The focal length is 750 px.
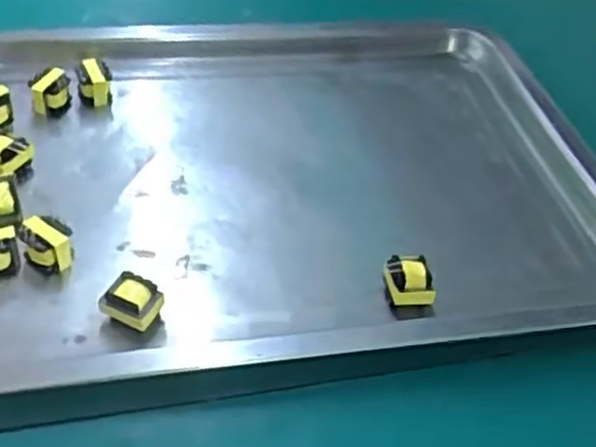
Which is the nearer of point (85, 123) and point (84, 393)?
point (84, 393)

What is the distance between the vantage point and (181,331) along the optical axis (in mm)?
346

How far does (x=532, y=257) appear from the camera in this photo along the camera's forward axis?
39.4cm

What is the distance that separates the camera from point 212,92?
0.484m

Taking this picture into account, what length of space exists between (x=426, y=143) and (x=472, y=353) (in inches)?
5.88

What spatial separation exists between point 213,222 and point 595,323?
0.194 m

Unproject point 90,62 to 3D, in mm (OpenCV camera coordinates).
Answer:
(-128, -99, 459)

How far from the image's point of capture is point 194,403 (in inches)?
12.70

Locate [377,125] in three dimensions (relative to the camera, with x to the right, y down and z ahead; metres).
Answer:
(0.049, -0.060, 0.460)

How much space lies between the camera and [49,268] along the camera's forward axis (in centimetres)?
36.9

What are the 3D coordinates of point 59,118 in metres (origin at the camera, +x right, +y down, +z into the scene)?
(-0.146, -0.064, 0.454)

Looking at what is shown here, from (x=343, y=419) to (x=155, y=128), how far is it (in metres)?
0.205

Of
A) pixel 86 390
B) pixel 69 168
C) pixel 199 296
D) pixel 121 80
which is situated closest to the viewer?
pixel 86 390

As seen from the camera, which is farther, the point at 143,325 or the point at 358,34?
the point at 358,34

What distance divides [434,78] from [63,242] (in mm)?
289

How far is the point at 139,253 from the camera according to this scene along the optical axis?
0.379 m

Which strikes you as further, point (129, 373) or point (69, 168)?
point (69, 168)

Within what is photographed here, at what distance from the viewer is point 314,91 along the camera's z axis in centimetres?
48.7

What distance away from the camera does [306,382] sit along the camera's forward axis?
333mm

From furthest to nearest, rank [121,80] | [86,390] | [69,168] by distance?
[121,80]
[69,168]
[86,390]

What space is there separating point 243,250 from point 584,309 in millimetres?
166

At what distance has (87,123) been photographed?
0.459m

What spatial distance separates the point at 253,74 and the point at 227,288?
7.22 inches
